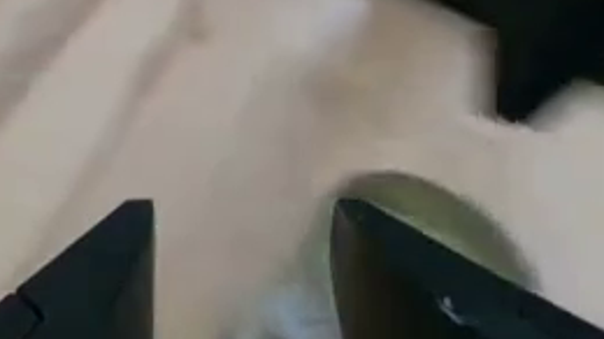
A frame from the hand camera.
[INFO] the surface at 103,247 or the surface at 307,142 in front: the surface at 103,247
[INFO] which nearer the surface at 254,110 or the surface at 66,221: the surface at 66,221
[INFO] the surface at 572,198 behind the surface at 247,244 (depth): 12.4 centimetres
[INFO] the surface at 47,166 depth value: 31.3 centimetres
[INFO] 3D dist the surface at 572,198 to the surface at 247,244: 21.3 centimetres
